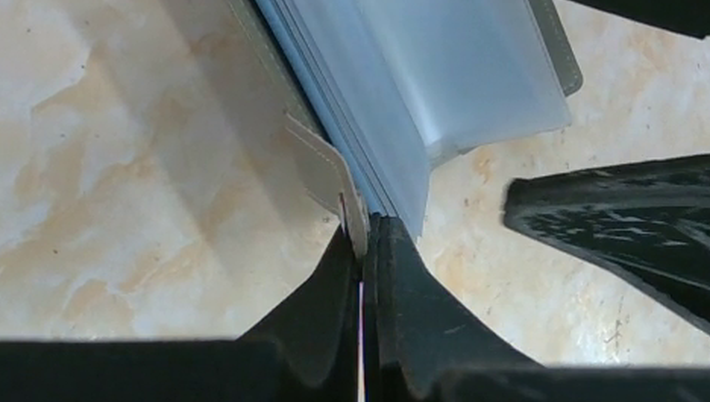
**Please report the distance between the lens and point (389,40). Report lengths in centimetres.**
about 22.8 cm

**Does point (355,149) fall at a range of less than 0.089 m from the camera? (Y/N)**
N

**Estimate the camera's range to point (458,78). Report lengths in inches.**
about 9.3 in

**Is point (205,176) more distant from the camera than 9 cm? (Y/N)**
Y

